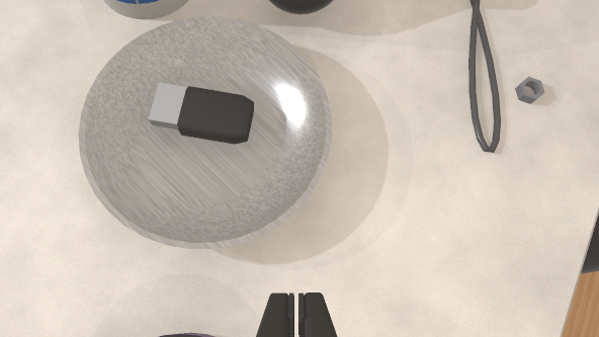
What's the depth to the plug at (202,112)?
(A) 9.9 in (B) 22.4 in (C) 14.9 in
(A) 9.9 in
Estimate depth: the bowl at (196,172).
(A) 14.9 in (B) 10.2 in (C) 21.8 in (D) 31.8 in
(B) 10.2 in
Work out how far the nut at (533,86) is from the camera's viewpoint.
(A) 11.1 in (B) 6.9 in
(A) 11.1 in
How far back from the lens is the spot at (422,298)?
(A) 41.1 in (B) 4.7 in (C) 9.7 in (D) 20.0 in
(C) 9.7 in
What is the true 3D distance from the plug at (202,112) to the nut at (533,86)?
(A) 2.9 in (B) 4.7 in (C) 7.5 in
(C) 7.5 in
